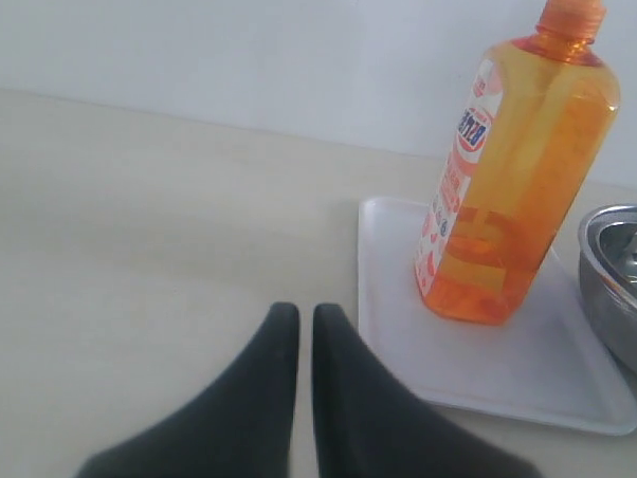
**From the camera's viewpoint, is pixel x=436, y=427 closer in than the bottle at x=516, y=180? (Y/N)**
Y

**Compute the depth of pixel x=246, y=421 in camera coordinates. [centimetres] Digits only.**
6.7

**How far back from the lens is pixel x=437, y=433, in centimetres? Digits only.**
6.2

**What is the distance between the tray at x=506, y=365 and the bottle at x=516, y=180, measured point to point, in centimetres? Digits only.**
14.0

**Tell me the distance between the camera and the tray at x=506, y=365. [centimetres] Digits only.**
39.3

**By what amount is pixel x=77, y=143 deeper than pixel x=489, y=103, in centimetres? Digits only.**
23.3

